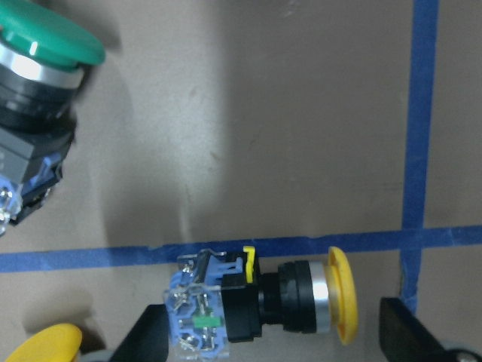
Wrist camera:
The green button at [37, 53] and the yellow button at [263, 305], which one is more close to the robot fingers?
the yellow button
